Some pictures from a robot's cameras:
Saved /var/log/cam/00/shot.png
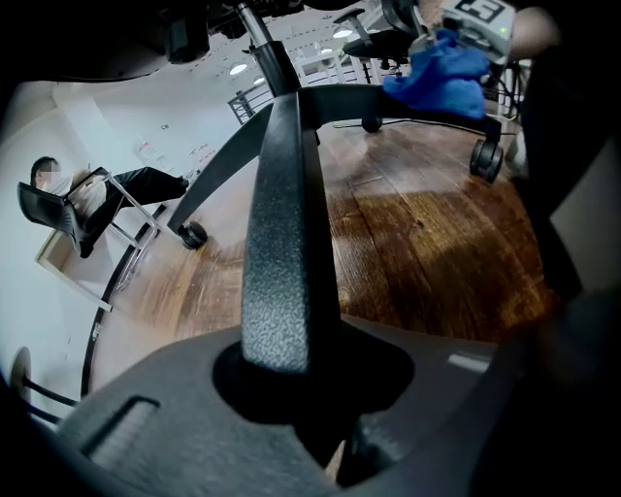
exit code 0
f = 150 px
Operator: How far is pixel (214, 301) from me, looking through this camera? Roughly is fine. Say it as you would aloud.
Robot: nineteen centimetres
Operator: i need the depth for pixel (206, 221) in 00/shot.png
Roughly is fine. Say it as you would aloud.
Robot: thirty-nine centimetres
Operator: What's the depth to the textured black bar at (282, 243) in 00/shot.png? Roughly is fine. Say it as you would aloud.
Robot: seven centimetres
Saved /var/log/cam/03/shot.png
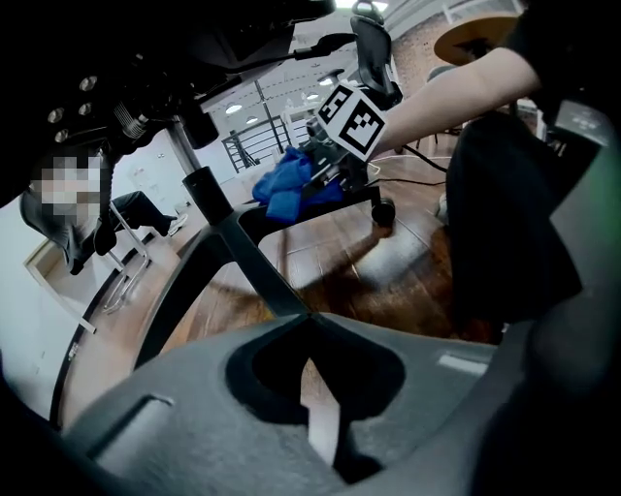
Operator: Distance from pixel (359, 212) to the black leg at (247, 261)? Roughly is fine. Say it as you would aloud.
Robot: thirty-seven centimetres
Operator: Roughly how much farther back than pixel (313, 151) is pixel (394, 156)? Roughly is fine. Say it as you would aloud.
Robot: sixty-seven centimetres
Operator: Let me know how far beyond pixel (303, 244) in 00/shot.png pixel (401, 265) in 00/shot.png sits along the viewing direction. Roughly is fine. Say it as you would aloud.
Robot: seven centimetres
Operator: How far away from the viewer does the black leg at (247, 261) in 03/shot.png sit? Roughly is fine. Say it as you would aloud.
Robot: fifteen centimetres
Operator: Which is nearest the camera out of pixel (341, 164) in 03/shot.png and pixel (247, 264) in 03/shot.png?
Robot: pixel (247, 264) in 03/shot.png
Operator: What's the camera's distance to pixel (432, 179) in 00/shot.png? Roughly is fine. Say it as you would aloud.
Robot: nineteen centimetres
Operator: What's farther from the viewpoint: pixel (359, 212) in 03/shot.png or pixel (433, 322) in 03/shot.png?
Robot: pixel (359, 212) in 03/shot.png
